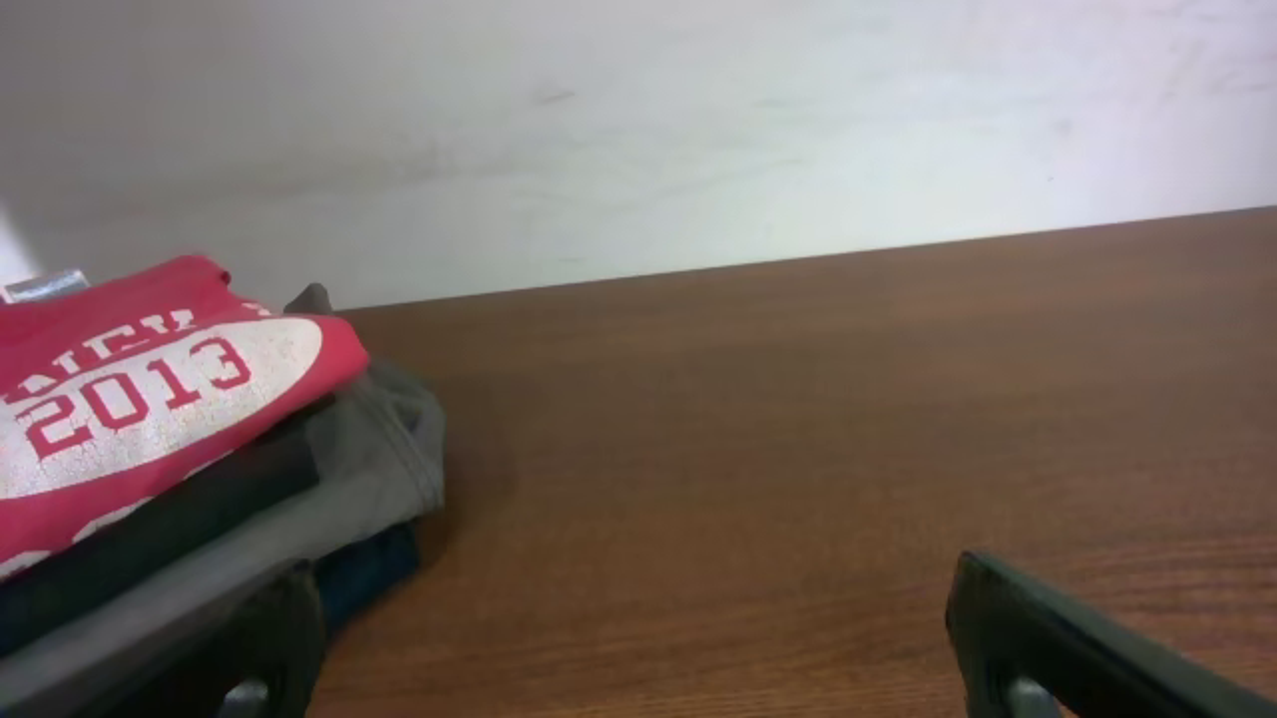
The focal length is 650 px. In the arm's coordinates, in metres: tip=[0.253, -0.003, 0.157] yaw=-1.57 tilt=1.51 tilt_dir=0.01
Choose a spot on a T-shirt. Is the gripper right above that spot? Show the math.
T-shirt: pixel (156, 369)
Where the gripper would land: below the image
Gap right in the image ≈ -0.204 m
Gap up in the image ≈ 0.161 m
Image right, in the arm's axes = (cos(yaw), sin(yaw)) = (cos(-1.57), sin(-1.57)) = (0.001, -1.000)
Image up, in the arm's axes = (-sin(yaw), cos(yaw)) = (1.000, 0.001)
Move = gap right × image right + gap up × image up = -0.204 × (0.001, -1.000) + 0.161 × (1.000, 0.001) = (0.161, 0.204) m
Goal = tip + move = (0.253, -0.003) + (0.161, 0.204) = (0.414, 0.201) m
Distance to move = √(0.161² + 0.204²) = 0.260 m
Lined up (within 0.02 m)? 0.260 ≥ 0.02, so no
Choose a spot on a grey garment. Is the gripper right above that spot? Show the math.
Grey garment: pixel (374, 437)
Where the gripper would land: below the image
Gap right in the image ≈ -0.145 m
Gap up in the image ≈ 0.197 m
Image right, in the arm's axes = (cos(yaw), sin(yaw)) = (cos(-1.57), sin(-1.57)) = (0.001, -1.000)
Image up, in the arm's axes = (-sin(yaw), cos(yaw)) = (1.000, 0.001)
Move = gap right × image right + gap up × image up = -0.145 × (0.001, -1.000) + 0.197 × (1.000, 0.001) = (0.197, 0.145) m
Goal = tip + move = (0.253, -0.003) + (0.197, 0.145) = (0.450, 0.142) m
Distance to move = √(0.197² + 0.145²) = 0.245 m
Lined up (within 0.02 m)? 0.245 ≥ 0.02, so no
